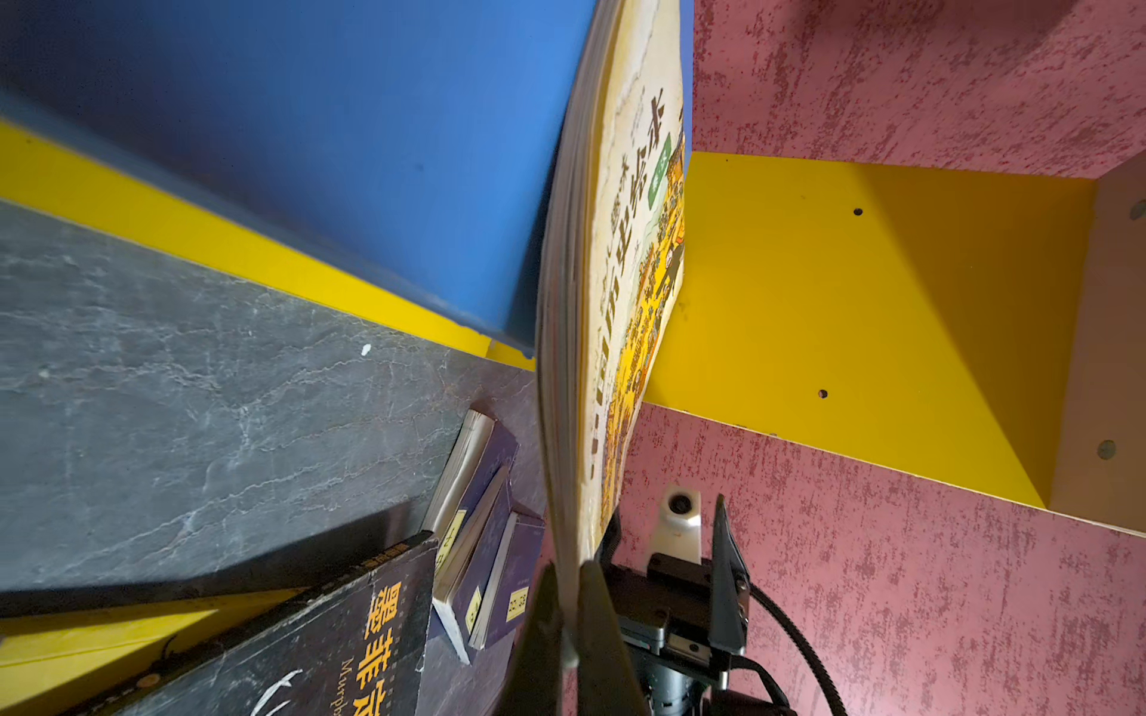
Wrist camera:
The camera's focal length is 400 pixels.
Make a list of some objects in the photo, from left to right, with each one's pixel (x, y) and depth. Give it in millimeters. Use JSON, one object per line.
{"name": "black book", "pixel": [353, 644], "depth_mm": 244}
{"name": "purple book", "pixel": [503, 608], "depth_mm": 487}
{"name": "yellow book", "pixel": [611, 274], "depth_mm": 109}
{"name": "yellow shelf", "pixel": [916, 321], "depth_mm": 273}

